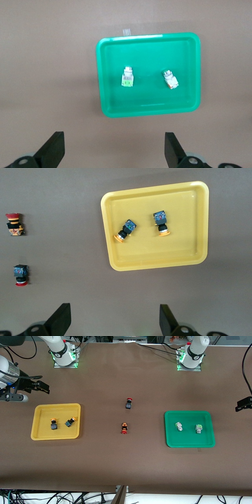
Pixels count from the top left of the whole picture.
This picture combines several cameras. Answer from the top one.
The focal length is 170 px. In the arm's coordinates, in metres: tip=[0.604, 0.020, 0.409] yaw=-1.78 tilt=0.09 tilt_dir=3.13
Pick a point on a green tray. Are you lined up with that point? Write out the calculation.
Green tray: pixel (149, 37)
Spot straight below the gripper: (120, 68)
Error right in the image ≈ 0.092 m
Error up in the image ≈ 0.100 m
Image right, in the arm's axes = (cos(yaw), sin(yaw)) = (cos(-1.78), sin(-1.78)) = (-0.208, -0.978)
Image up, in the arm's axes = (-sin(yaw), cos(yaw)) = (0.978, -0.208)
Move = error right × image right + error up × image up = 0.092 × (-0.208, -0.978) + 0.100 × (0.978, -0.208) = (0.079, -0.111) m
Goal = tip + move = (0.604, 0.020) + (0.079, -0.111) = (0.683, -0.091) m
Length of the move = √(0.079² + (-0.111)²) = 0.136 m
Lined up (within 0.02 m)? 0.136 ≥ 0.02, so no
